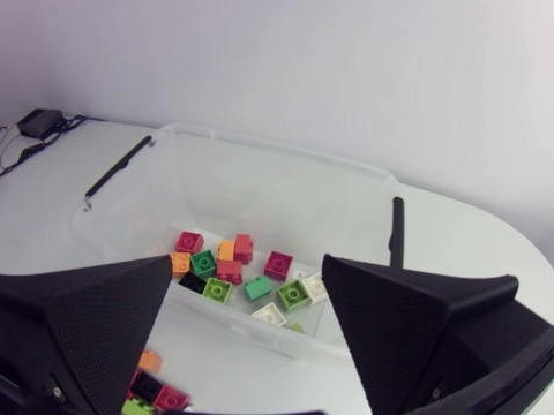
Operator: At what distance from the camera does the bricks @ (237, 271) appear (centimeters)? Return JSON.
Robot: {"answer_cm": 32.6}
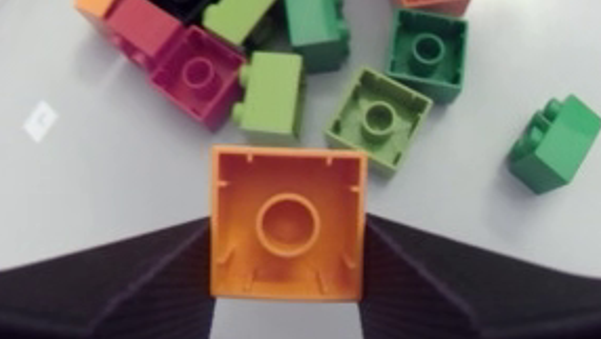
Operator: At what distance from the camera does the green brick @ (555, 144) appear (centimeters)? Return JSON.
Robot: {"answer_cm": 16.2}
